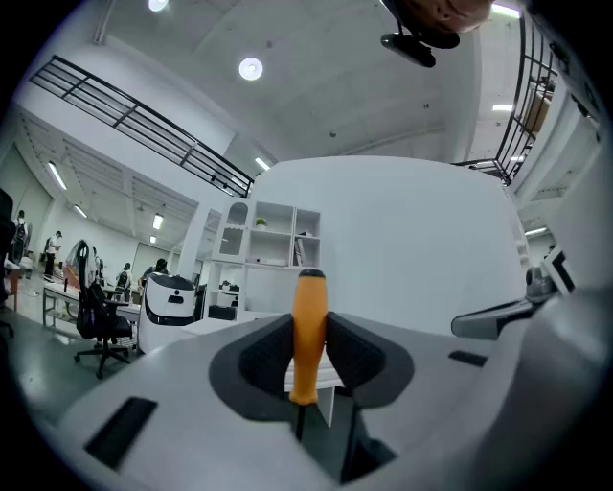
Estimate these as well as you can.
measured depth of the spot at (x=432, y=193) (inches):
37.4
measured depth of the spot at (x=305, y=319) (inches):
3.9
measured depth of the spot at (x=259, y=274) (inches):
67.0
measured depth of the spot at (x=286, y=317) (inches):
3.9
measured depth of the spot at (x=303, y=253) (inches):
43.2
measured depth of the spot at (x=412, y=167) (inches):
42.3
